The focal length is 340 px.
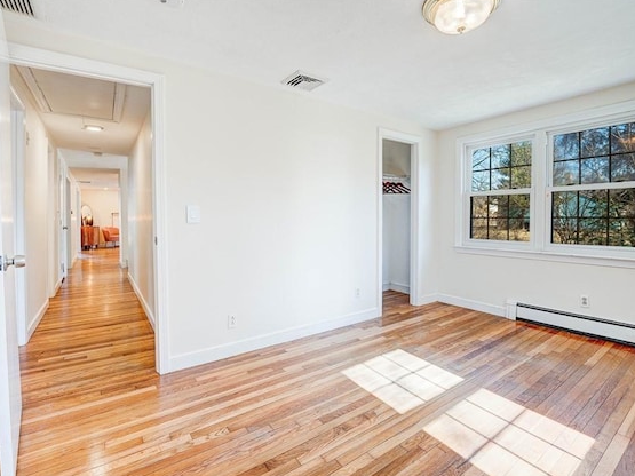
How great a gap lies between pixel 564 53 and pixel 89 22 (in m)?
3.12

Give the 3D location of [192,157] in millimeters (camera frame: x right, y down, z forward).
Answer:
(-955, -621, 2647)

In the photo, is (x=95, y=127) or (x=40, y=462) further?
(x=95, y=127)

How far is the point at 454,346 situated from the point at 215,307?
213 centimetres

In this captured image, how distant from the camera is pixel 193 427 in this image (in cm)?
191

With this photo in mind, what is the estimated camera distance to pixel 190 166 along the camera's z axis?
264 centimetres

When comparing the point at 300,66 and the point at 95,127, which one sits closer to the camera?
the point at 300,66

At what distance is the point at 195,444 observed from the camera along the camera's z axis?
1770 mm

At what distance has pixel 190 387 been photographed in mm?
2357

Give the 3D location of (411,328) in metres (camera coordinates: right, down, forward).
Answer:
(0.98, 0.94, 3.50)

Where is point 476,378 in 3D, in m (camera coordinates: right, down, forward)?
(1.16, 1.02, 2.44)

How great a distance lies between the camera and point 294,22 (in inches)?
80.2

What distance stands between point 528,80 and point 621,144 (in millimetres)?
1140

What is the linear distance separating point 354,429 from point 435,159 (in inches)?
144

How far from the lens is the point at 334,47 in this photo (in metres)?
2.33

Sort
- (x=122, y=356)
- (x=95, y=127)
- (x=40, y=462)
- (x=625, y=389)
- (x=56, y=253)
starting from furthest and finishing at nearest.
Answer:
(x=56, y=253)
(x=95, y=127)
(x=122, y=356)
(x=625, y=389)
(x=40, y=462)

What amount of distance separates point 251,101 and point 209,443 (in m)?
2.50

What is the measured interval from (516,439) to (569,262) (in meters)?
2.33

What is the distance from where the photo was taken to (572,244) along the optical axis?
3.38m

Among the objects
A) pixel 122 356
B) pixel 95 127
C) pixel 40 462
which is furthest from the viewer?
pixel 95 127

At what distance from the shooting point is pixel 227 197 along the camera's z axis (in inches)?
111

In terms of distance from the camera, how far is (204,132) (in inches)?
106

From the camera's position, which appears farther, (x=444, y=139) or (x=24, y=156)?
(x=444, y=139)
